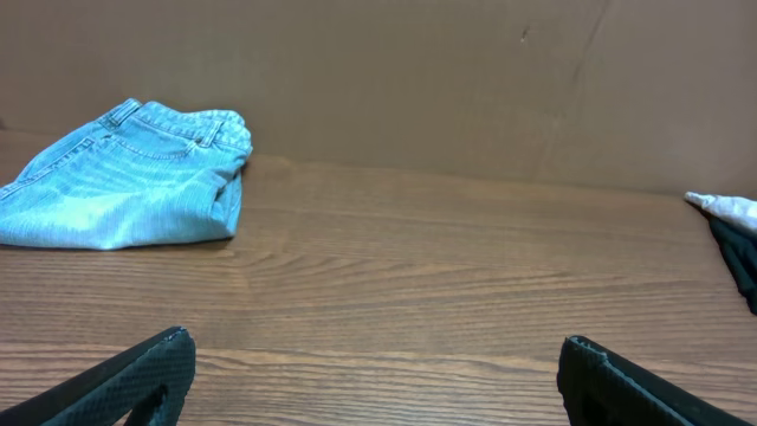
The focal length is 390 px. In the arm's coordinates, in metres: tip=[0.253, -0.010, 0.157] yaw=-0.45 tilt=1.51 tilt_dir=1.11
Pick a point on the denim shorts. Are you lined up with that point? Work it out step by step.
Denim shorts: pixel (163, 201)
Where the gripper would land, going straight down: below the picture
Gap right in the picture ≈ -0.187 m
Gap up in the picture ≈ 0.251 m
Picture right, in the arm's axes = (cos(yaw), sin(yaw)) = (cos(-0.45), sin(-0.45)) = (0.900, -0.435)
Picture up, in the arm's axes = (-sin(yaw), cos(yaw)) = (0.435, 0.900)
Move = gap right × picture right + gap up × picture up = -0.187 × (0.900, -0.435) + 0.251 × (0.435, 0.900) = (-0.059, 0.307) m
Target = tip + move = (0.253, -0.010) + (-0.059, 0.307) = (0.194, 0.297) m
Distance to move = √((-0.059)² + 0.307²) = 0.313 m
Lined up (within 0.02 m)? 0.313 ≥ 0.02, so no
